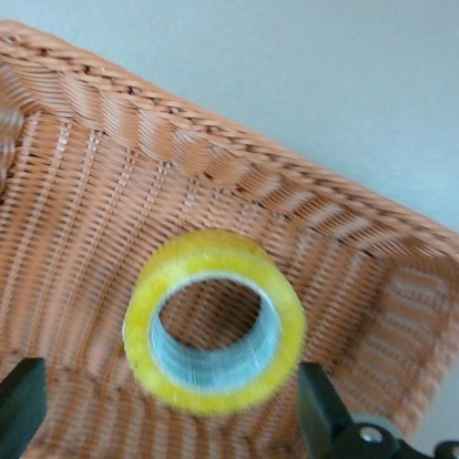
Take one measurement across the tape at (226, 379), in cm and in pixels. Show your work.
Physical span ≈ 11.0 cm
Edges: (132, 297), (300, 351)
Span in pixels = √((300 − 132)² + (351 − 297)²) = 176 px
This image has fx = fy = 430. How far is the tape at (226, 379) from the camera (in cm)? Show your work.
Distance from the camera = focal length × physical span / span in pixels = 430 × 11.0 / 176 = 26.9 cm
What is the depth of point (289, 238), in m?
0.309
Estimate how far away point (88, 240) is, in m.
0.299
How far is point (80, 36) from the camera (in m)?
0.277
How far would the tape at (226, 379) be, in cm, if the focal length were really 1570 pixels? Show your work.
Distance from the camera = focal length × physical span / span in pixels = 1570 × 11.0 / 176 = 98.1 cm
